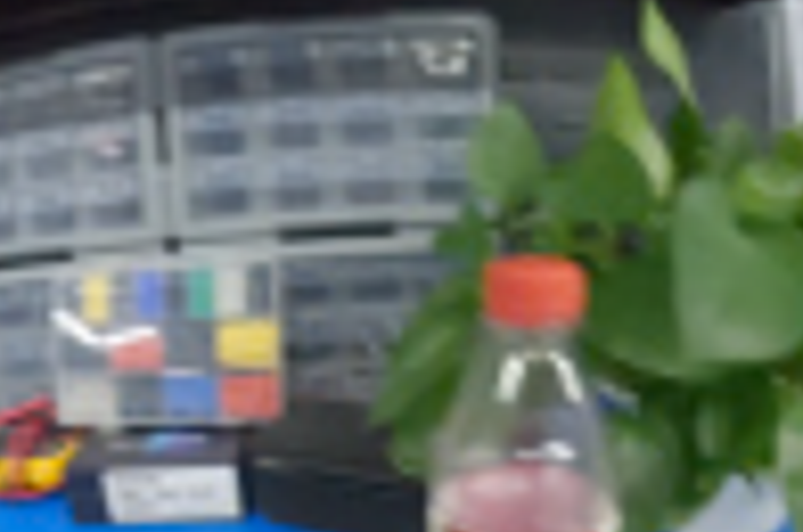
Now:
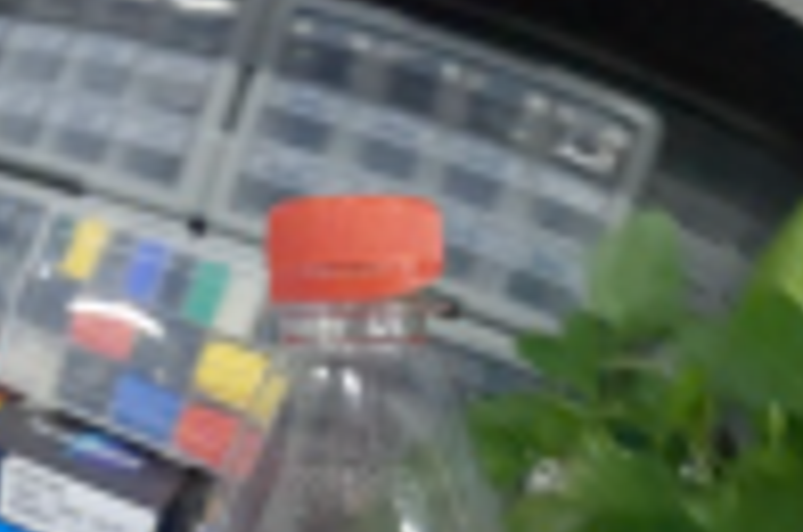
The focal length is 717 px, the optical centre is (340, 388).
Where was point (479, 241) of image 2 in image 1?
[389, 169]
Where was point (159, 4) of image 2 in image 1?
[68, 89]
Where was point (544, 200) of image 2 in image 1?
[426, 117]
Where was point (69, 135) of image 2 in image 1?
[41, 217]
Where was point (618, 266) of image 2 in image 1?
[487, 156]
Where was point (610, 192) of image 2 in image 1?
[473, 90]
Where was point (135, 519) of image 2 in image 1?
[218, 477]
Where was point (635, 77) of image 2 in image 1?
out of view
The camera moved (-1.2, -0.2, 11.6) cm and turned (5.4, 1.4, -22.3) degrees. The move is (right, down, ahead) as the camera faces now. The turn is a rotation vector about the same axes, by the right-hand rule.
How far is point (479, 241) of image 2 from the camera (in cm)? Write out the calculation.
Same point in image 1: (389, 169)
Lens distortion: small
With the camera's turn undone = (389, 169) rotated by (-5.4, -1.4, 22.3) degrees = (436, 270)
Parallax in x = 436 − 479 = -43 px
Pixels from centre = 436 − 340 = 96 px
Depth = (focal length × move right − pixels from centre × move ahead) / parallax = (717 × (-1.2) − 96 × 11.6) / (-43) = (-860.4 − 1113.6) / (-43) = -1974 / (-43) = 45.9 cm
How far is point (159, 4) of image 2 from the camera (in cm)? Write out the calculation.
Same point in image 1: (68, 89)
Lens distortion: too large to triangulate
Depth ≈ 44.8 cm
